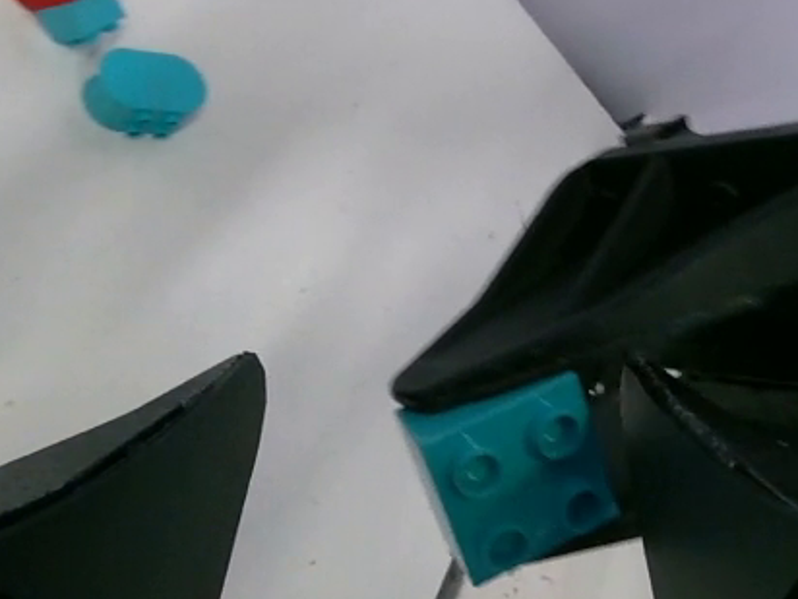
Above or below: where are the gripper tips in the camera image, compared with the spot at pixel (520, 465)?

above

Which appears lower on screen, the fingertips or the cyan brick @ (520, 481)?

the cyan brick @ (520, 481)

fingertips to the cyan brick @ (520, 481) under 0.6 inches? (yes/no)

no

